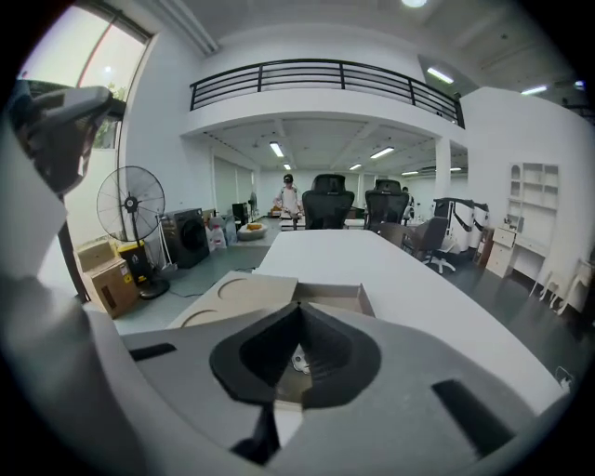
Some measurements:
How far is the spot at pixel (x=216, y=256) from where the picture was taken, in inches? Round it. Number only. 89
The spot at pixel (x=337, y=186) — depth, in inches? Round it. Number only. 47
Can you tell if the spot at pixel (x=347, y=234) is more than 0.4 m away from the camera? yes
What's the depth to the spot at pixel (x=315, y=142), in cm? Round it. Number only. 366
